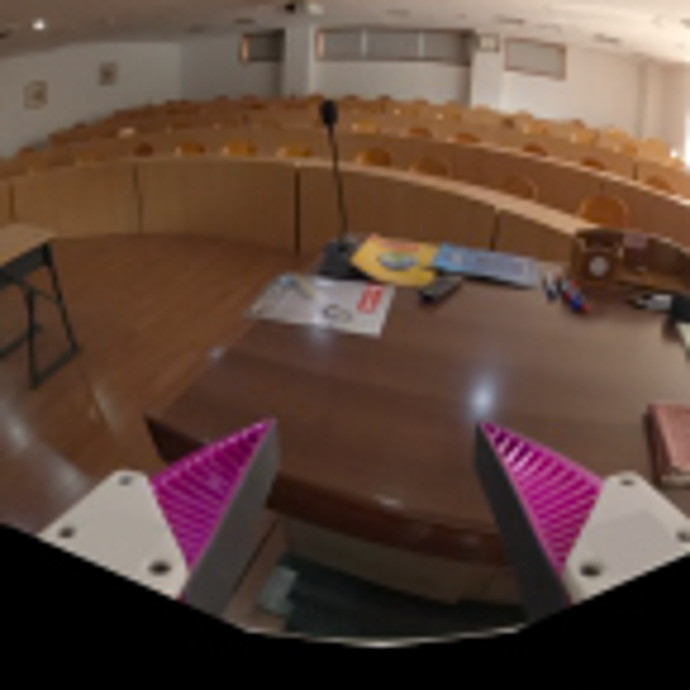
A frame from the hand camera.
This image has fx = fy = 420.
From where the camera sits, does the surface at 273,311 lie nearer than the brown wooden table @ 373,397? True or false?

false

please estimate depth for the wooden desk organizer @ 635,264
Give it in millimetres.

around 953 mm

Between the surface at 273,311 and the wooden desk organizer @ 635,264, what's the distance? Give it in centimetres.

around 97.7 cm

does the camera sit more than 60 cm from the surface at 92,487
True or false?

true

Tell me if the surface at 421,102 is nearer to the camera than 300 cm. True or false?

false

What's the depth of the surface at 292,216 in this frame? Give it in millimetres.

around 3258 mm

